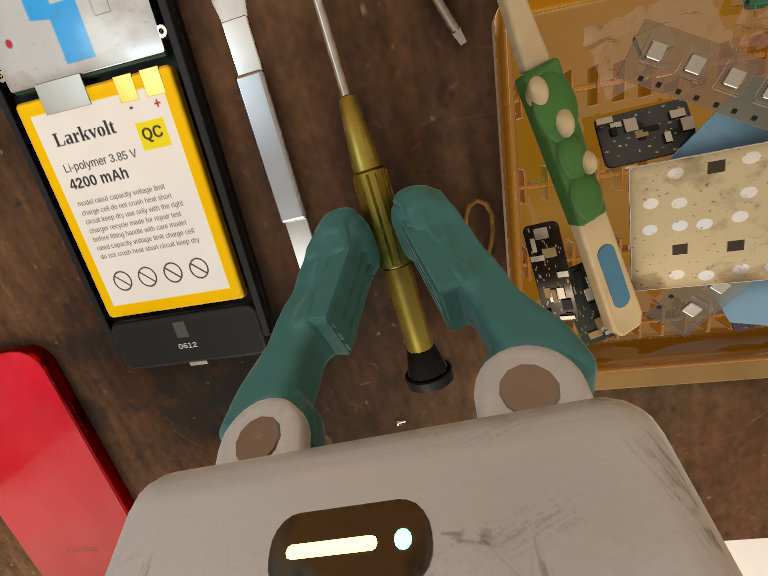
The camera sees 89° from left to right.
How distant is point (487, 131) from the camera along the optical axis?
128 millimetres

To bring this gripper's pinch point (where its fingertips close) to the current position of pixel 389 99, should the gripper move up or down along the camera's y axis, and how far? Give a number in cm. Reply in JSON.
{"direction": "up", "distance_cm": 4.3}

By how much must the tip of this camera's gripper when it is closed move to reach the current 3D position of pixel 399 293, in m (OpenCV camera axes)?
(0.005, 0.021, 0.001)

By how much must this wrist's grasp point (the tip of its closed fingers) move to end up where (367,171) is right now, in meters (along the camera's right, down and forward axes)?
(-0.005, -0.014, -0.009)

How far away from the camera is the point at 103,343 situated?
17.4 cm

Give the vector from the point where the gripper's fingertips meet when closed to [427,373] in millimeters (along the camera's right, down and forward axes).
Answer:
(14, 47, 6)

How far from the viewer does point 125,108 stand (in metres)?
0.131

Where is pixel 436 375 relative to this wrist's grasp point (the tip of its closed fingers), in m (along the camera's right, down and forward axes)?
(0.017, 0.048, 0.007)

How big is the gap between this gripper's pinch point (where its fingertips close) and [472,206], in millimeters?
36

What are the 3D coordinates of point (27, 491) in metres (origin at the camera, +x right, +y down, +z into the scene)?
(-0.185, 0.105, 0.202)

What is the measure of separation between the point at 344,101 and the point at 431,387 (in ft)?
0.298

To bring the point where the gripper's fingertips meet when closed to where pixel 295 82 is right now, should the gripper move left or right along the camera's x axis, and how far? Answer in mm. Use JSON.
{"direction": "left", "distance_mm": 30}

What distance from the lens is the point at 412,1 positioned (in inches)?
4.66

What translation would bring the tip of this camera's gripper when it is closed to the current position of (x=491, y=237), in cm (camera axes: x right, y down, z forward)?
(3.8, 0.1, 1.5)

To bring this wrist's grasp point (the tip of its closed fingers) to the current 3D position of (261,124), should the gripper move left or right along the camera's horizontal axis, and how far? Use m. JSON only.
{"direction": "left", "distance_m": 0.042}

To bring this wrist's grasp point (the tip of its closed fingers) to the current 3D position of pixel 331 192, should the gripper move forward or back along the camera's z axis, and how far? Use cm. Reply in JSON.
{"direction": "forward", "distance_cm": 1.9}

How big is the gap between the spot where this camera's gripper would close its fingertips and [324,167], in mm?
36

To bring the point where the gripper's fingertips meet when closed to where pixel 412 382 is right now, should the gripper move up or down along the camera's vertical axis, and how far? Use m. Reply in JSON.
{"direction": "down", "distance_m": 0.051}
